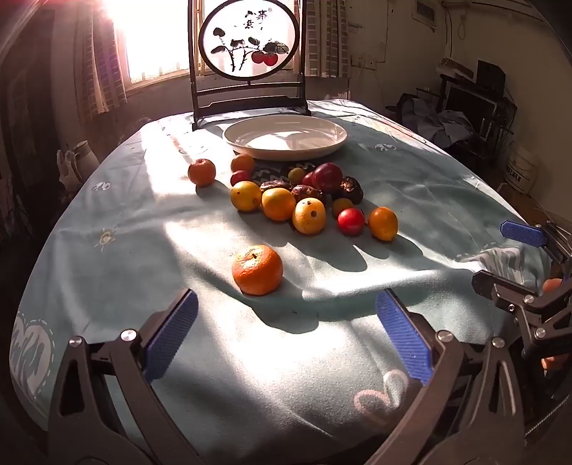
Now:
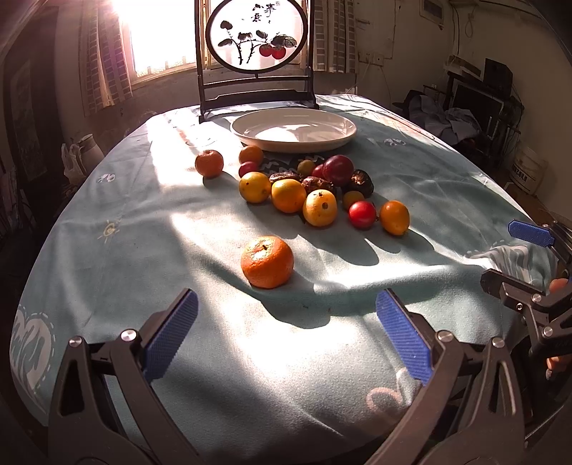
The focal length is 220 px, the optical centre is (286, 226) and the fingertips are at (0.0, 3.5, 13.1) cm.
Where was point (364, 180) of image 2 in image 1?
[353, 187]
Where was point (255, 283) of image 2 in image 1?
[246, 290]
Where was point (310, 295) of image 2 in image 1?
[299, 302]
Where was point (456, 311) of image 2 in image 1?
[444, 315]
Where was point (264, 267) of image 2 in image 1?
[253, 275]
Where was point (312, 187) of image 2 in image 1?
[301, 195]
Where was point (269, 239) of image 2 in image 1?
[259, 247]
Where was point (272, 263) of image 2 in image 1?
[262, 271]
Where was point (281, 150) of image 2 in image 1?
[273, 158]
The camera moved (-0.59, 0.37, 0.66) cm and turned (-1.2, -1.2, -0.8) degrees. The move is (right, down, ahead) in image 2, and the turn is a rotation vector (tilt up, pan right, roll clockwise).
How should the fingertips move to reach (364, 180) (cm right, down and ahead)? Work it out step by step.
Match in image 1: (353, 187)
Lens distortion: small
Corrected for the turn = (353, 187) rotated by (1.2, 1.2, 0.8) degrees = (359, 183)
Parallax in x = 359 − 364 = -5 px, too small to triangulate
Depth ≈ 27.2 cm
Right of the camera ≈ 10.3 cm
Down from the camera ≈ -6.2 cm
From the fingertips = (right, down, depth) − fingertips = (10.3, -6.2, 27.2) − (0.0, 3.5, 13.1) = (10.3, -9.7, 14.1) cm
Between the fingers? no
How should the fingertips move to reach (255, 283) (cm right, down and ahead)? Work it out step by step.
Match in image 1: (246, 290)
Lens distortion: small
Corrected for the turn = (246, 290) rotated by (1.2, 1.2, 0.8) degrees = (250, 284)
Parallax in x = 250 − 255 = -5 px, too small to triangulate
Depth ≈ 17.3 cm
Right of the camera = (x − centre x) × depth / focal length = (255 − 286) × 17.3 / 220 = -2.4 cm
Down from the camera = (y − centre y) × depth / focal length = (283 − 226) × 17.3 / 220 = 4.5 cm
From the fingertips = (right, down, depth) − fingertips = (-2.4, 4.5, 17.3) − (0.0, 3.5, 13.1) = (-2.4, 1.0, 4.2) cm
Between the fingers? no
